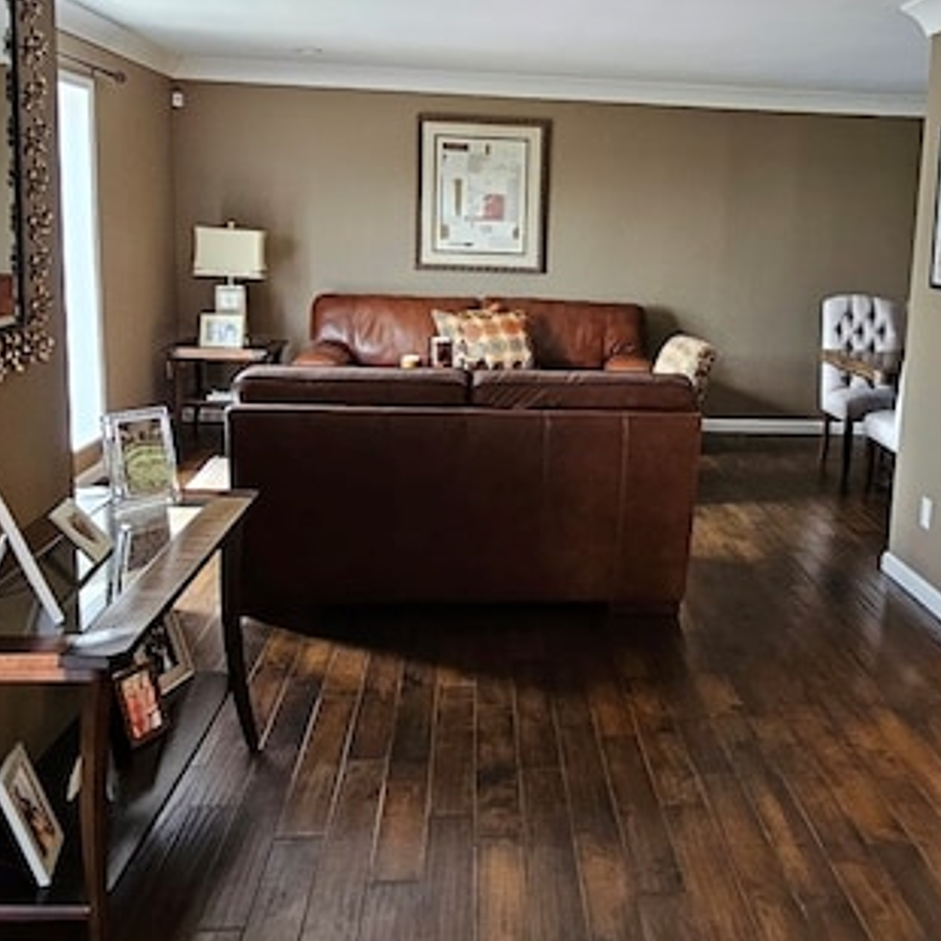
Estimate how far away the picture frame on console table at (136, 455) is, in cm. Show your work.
Endpoints: (142, 407), (142, 502)
Real size ≈ 22.0 cm
Size in the image = 502 − 407 = 95 px
Focal length ≈ 1140 px
Distance from the camera = focal length × real size ÷ size in the image = 1140 × 22.0 ÷ 95 = 264.0 cm
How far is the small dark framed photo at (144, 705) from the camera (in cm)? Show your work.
Endpoints: (131, 668), (150, 740)
Real size ≈ 17.8 cm
Size in the image = √((150 − 131)² + (740 − 668)²) = 74 px
Distance from the camera = focal length × real size ÷ size in the image = 1140 × 17.8 ÷ 74 = 274.2 cm
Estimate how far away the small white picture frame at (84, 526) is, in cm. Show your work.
Endpoints: (56, 506), (109, 556)
Real size ≈ 14.7 cm
Size in the image = √((109 − 56)² + (556 − 506)²) = 73 px
Distance from the camera = focal length × real size ÷ size in the image = 1140 × 14.7 ÷ 73 = 229.6 cm
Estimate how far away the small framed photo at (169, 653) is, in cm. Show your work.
Endpoints: (158, 623), (181, 687)
Real size ≈ 17.9 cm
Size in the image = √((181 − 158)² + (687 − 623)²) = 68 px
Distance from the camera = focal length × real size ÷ size in the image = 1140 × 17.9 ÷ 68 = 300.1 cm
